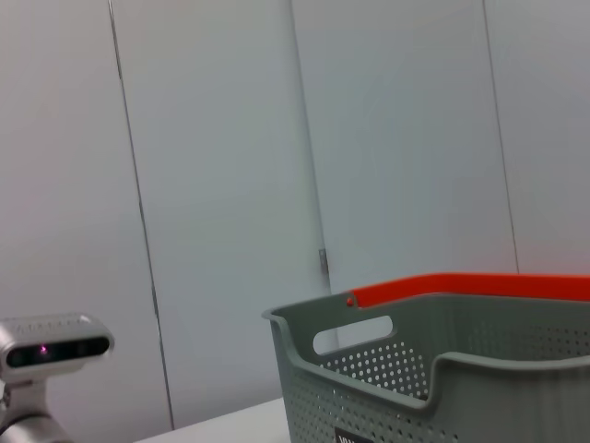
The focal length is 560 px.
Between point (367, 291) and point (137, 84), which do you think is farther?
point (137, 84)

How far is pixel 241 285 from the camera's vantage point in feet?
3.049

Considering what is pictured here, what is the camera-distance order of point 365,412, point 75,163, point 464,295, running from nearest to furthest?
point 365,412
point 464,295
point 75,163

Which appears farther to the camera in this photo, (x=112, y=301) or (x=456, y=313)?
(x=112, y=301)

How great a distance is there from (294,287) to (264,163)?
219 millimetres

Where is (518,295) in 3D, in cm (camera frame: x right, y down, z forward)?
(23.0, 7.6, 59.3)

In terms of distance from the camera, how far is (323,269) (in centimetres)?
98.0

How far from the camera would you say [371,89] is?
81.4 centimetres

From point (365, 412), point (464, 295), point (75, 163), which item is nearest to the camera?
point (365, 412)

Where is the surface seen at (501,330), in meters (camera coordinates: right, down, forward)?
(0.219, 0.117, 0.614)

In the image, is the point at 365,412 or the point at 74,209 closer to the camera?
the point at 365,412

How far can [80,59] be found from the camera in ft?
2.724

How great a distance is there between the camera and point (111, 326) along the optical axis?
0.853 m

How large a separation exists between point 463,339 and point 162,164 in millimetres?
514

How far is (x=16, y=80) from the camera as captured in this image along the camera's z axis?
800 mm

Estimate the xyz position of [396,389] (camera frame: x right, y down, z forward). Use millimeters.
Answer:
(114, 196, 663)

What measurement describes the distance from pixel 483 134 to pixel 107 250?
0.561m

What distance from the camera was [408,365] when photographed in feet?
2.200

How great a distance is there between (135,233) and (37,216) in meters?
0.138

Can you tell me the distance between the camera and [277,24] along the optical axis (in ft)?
3.094

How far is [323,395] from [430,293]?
25.2 cm

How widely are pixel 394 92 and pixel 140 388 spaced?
0.585 metres

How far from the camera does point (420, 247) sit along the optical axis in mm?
773
